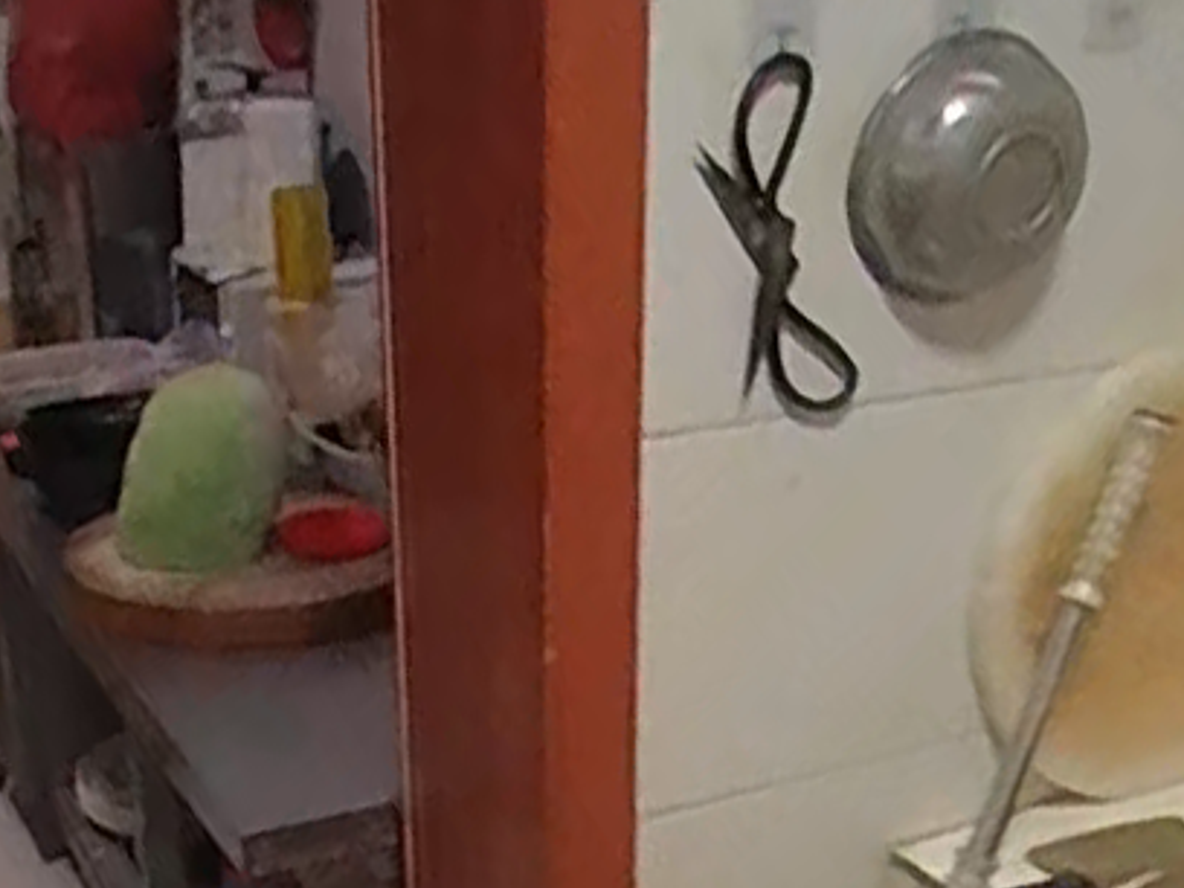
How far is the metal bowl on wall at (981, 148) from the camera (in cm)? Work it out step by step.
Edges: (967, 26), (967, 300)
Physical size across the view ≈ 19.8 cm
Apparent size = 300 − 26 = 274 px
Focal length ≈ 1680 px
Depth = focal length × physical size ÷ apparent size = 1680 × 19.8 ÷ 274 = 121.4 cm
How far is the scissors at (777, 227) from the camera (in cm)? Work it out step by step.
Edges: (758, 65), (811, 417)
Physical size across the view ≈ 25.6 cm
Apparent size = √((811 − 758)² + (417 − 65)²) = 356 px
Depth = focal length × physical size ÷ apparent size = 1680 × 25.6 ÷ 356 = 120.8 cm
